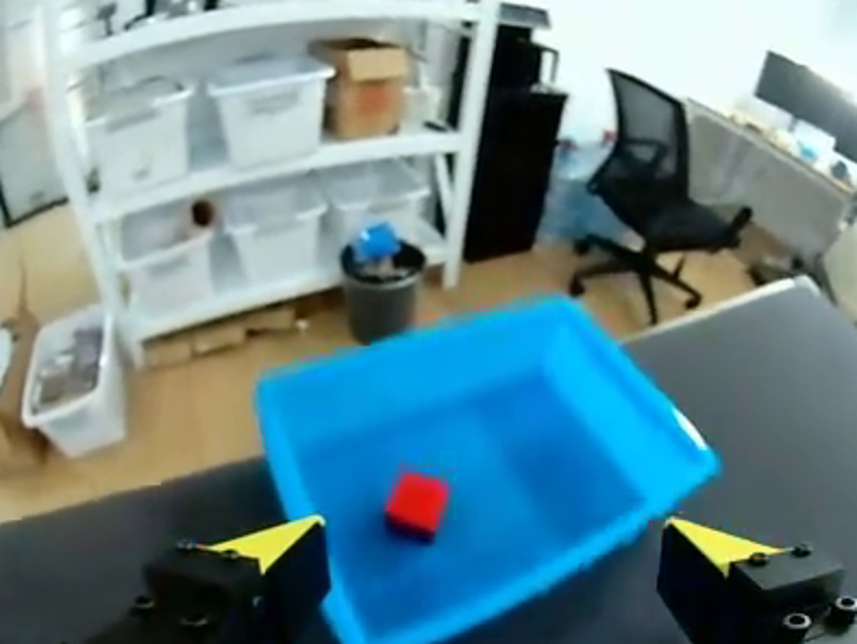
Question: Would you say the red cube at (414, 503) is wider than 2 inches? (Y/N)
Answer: N

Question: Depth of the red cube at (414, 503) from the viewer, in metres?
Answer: Maybe 0.244 metres.

